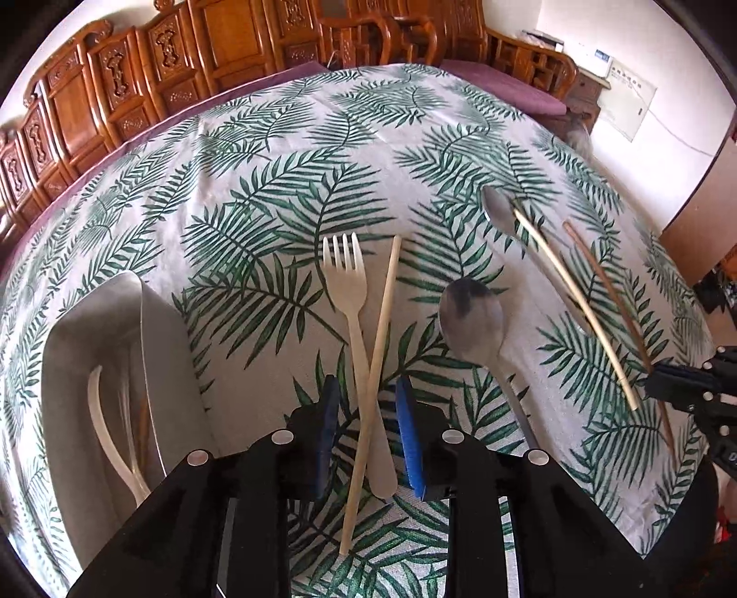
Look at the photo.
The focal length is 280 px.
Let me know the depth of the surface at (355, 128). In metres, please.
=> 0.273 m.
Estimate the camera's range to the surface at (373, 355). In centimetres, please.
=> 15.8 cm.
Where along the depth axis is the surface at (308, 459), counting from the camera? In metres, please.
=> 0.071 m.
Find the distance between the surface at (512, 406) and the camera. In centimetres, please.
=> 14.3 cm.
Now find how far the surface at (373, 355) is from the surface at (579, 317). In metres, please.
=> 0.156 m.
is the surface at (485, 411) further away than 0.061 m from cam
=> Yep.
